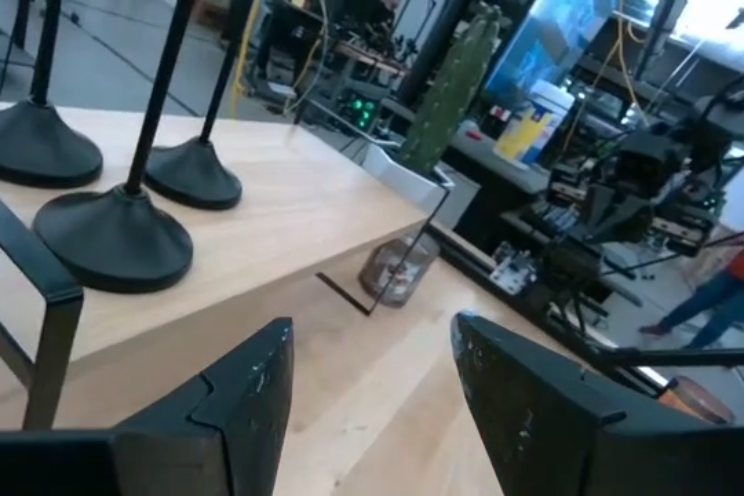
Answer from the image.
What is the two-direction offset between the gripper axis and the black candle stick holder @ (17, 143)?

16.2 centimetres to the left / 3.2 centimetres up

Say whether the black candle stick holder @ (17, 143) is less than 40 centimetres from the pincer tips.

Yes

